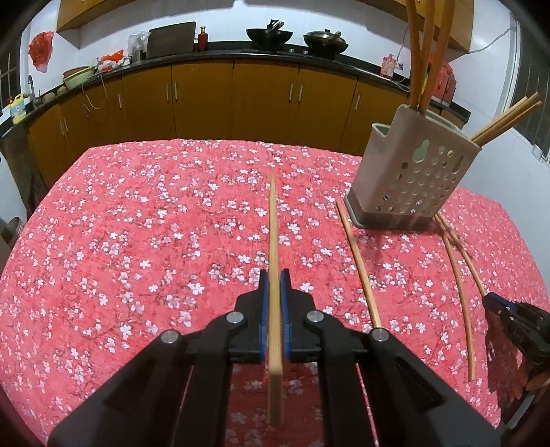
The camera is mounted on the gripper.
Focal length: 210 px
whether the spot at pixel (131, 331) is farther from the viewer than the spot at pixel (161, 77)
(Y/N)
N

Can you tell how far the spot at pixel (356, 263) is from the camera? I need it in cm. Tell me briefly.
The spot at pixel (356, 263) is at a depth of 19.7 centimeters.

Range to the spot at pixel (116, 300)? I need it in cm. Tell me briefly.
Seen from the camera, the spot at pixel (116, 300) lies at a depth of 13.6 centimeters.

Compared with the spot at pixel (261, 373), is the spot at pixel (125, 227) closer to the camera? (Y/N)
N

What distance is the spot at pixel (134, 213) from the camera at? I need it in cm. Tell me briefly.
In camera coordinates, the spot at pixel (134, 213) has a depth of 20.5 centimeters.

